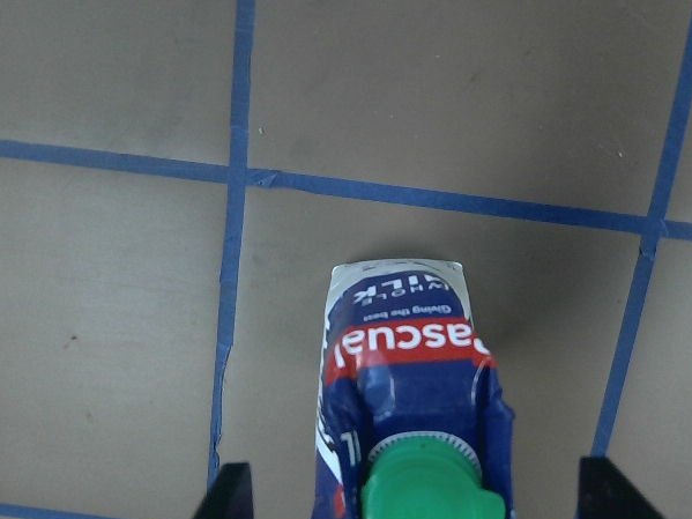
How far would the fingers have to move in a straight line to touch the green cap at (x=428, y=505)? 2.9 cm
